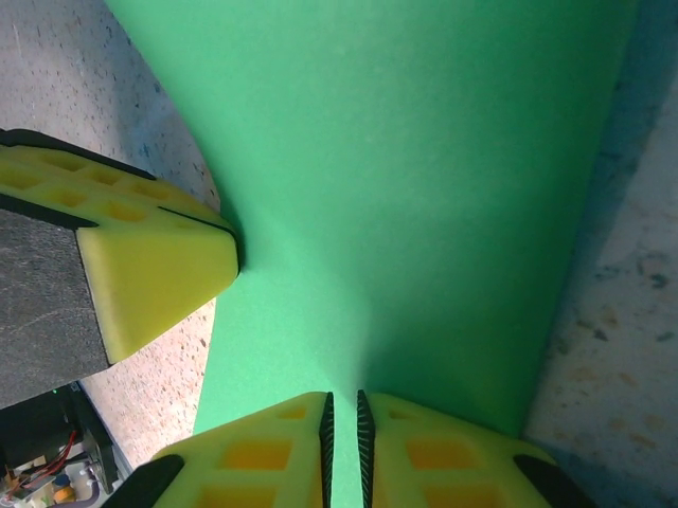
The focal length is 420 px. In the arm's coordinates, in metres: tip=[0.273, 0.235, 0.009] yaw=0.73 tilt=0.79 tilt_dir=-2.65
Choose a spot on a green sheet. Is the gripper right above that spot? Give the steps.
Green sheet: at (398, 147)
Spot straight below the gripper: (362, 401)
Error right in the picture ≈ 0.010 m
Error up in the picture ≈ 0.057 m
Picture right, in the arm's axes = (cos(yaw), sin(yaw)) = (cos(0.73), sin(0.73)) = (0.745, 0.667)
Picture up, in the arm's axes = (-sin(yaw), cos(yaw)) = (-0.667, 0.745)
Move = error right × picture right + error up × picture up = 0.010 × (0.745, 0.667) + 0.057 × (-0.667, 0.745) = (-0.031, 0.049) m
New position = tip + move = (0.273, 0.235) + (-0.031, 0.049) = (0.242, 0.284) m
Length of the move = √((-0.031)² + 0.049²) = 0.058 m
Lined up (within 0.02 m)? 0.058 ≥ 0.02, so no
